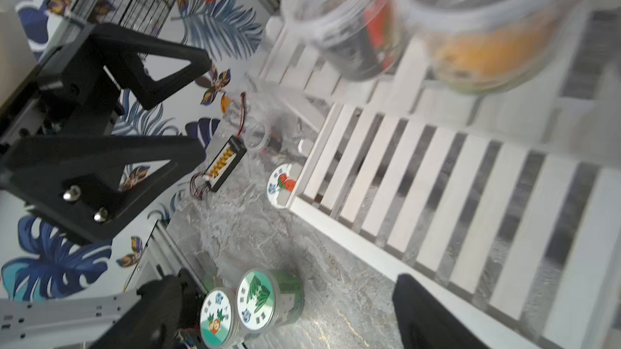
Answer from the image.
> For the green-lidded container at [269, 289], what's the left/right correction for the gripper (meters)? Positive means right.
-0.034
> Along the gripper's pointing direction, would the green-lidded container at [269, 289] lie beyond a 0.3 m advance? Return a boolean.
False
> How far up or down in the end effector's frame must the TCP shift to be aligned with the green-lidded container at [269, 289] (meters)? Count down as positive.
0.275
